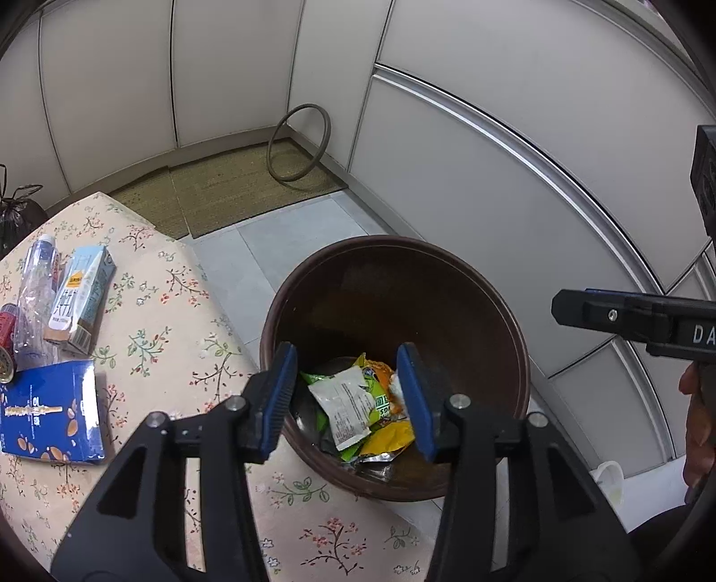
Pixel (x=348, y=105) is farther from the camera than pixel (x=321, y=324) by 26.1 cm.
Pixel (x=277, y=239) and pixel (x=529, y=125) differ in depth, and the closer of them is pixel (x=529, y=125).
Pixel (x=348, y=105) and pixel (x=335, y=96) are 6.3 cm apart.
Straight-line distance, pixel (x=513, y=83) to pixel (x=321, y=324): 47.9 cm.
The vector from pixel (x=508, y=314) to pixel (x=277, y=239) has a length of 53.5 cm.
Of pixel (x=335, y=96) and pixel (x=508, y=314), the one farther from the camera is pixel (x=335, y=96).
